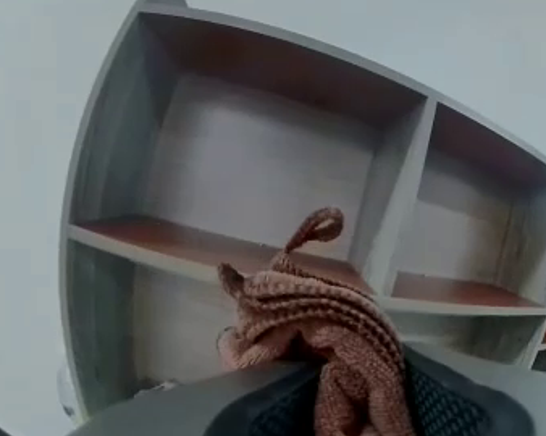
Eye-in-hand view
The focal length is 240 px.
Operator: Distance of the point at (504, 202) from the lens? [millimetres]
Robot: Depth: 312 mm.
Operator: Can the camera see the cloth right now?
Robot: yes
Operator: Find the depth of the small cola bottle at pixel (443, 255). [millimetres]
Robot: I don't see the small cola bottle anywhere in the frame.
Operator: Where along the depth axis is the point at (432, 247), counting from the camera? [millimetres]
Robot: I'd say 329 mm.
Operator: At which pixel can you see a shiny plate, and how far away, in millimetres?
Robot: I can't spot any shiny plate.
